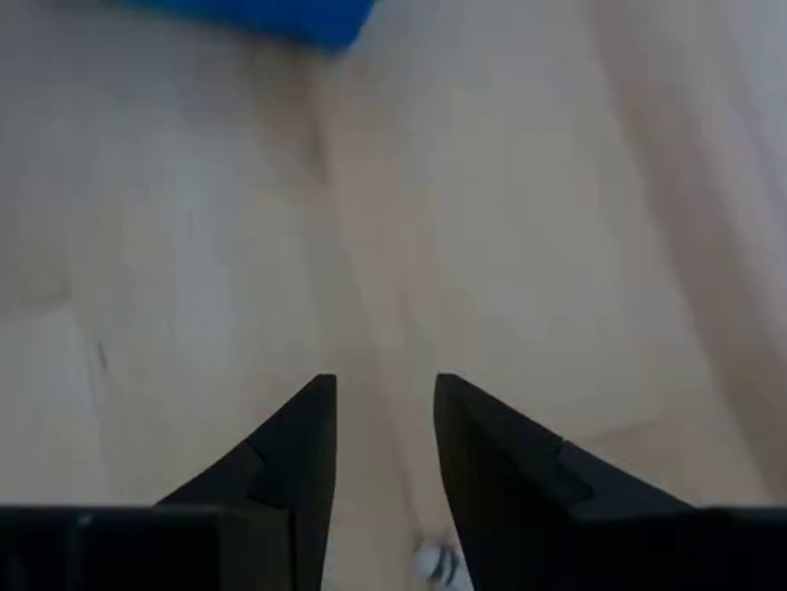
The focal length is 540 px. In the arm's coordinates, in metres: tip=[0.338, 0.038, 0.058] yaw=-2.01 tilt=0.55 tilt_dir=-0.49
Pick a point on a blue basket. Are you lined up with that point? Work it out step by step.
Blue basket: pixel (328, 25)
Spot straight below the gripper: (364, 393)
Offset right in the image ≈ -0.014 m
Offset up in the image ≈ 0.123 m
Image right, in the arm's axes = (cos(yaw), sin(yaw)) = (cos(-2.01), sin(-2.01)) = (-0.425, -0.905)
Image up, in the arm's axes = (-sin(yaw), cos(yaw)) = (0.905, -0.425)
Move = offset right × image right + offset up × image up = -0.014 × (-0.425, -0.905) + 0.123 × (0.905, -0.425) = (0.117, -0.040) m
Target = tip + move = (0.338, 0.038) + (0.117, -0.040) = (0.455, -0.002) m
Distance to move = √(0.117² + (-0.040)²) = 0.124 m
Lined up (within 0.02 m)? 0.124 ≥ 0.02, so no
